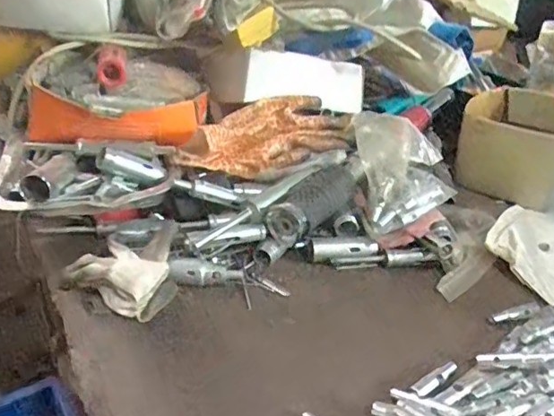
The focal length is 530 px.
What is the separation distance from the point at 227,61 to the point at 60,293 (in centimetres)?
34.5

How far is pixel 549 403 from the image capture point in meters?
0.383

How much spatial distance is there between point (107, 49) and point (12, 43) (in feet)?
0.375

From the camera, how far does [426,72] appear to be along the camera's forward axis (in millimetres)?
684

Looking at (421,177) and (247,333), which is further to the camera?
(421,177)

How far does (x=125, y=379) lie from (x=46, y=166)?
234 mm

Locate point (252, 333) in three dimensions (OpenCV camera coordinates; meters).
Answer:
(-0.021, 0.109, 0.464)

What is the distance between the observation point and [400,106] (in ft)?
2.338

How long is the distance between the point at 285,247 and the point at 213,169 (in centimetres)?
12.3

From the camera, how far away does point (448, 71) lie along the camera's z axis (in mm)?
681

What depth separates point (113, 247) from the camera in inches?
18.41

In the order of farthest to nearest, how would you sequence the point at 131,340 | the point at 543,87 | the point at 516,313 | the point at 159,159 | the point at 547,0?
the point at 547,0 > the point at 543,87 > the point at 159,159 > the point at 516,313 > the point at 131,340

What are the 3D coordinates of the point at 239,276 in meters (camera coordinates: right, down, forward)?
(-0.035, 0.065, 0.507)

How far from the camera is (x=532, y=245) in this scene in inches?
22.89

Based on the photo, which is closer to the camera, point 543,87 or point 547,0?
point 543,87

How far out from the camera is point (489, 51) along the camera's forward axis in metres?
1.060

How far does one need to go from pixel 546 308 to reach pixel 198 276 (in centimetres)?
32.6

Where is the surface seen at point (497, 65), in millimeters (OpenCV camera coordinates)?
(457, -295, 1103)

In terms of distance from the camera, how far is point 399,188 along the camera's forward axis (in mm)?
568

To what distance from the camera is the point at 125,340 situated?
17.06 inches

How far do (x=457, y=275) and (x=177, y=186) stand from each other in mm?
294

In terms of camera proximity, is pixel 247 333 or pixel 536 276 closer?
pixel 247 333

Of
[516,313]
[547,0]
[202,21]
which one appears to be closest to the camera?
[516,313]
